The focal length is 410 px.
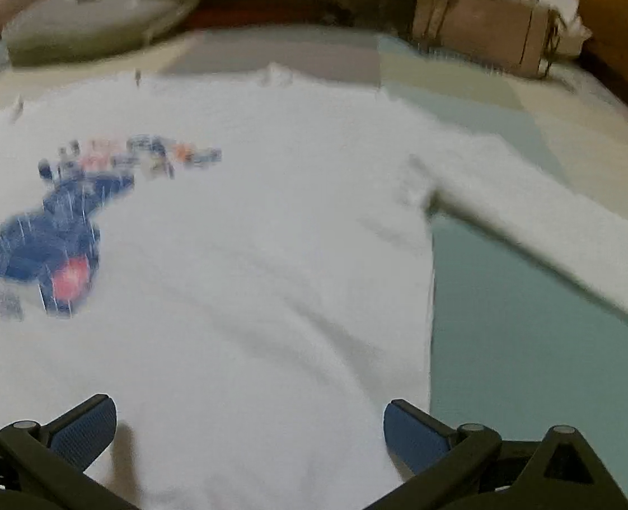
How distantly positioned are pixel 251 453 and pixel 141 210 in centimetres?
15.9

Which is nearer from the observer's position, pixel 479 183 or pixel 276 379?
pixel 276 379

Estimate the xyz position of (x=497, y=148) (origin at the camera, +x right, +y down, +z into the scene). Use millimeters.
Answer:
(155, -91, 317)

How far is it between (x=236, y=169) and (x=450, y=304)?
0.520 ft

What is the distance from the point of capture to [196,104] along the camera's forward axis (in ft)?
1.13

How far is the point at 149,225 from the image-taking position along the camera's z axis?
0.22 meters

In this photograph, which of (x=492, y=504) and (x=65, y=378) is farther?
(x=65, y=378)

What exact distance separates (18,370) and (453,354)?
20.1 cm

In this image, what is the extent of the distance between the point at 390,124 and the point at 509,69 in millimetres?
347

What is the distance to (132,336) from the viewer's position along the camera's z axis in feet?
0.56

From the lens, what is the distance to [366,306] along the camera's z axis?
0.625 ft

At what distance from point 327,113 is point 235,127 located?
7.8 cm

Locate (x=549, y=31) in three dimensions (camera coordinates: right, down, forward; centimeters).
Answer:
(36.2, -33.8, 48.3)

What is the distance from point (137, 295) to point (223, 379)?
6.4 centimetres

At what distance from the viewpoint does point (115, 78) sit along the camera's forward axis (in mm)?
401

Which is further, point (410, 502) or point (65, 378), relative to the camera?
point (65, 378)

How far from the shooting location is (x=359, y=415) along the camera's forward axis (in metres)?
0.15

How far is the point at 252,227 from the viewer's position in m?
0.23

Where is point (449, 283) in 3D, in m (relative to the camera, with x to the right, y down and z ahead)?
(0.070, 0.013, 0.207)

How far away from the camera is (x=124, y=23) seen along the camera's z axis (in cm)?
46.9

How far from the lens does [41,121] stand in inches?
13.33

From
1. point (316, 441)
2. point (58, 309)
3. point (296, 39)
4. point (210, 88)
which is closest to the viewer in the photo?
point (316, 441)

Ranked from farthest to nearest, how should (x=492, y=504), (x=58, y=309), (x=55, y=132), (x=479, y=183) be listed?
(x=55, y=132)
(x=479, y=183)
(x=58, y=309)
(x=492, y=504)
